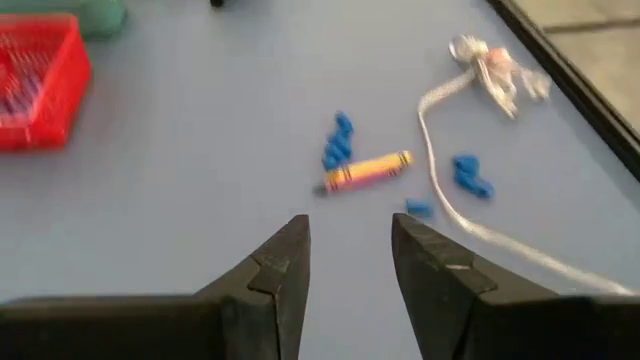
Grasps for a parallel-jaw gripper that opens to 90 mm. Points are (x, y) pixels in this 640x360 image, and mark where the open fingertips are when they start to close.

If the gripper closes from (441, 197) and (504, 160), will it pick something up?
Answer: No

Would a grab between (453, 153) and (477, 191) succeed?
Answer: No

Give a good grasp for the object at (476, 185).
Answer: [[459, 206], [474, 147]]

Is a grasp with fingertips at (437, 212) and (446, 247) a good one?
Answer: No

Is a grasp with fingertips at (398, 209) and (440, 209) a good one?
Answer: No

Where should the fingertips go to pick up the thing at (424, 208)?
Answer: [[417, 193], [423, 226]]

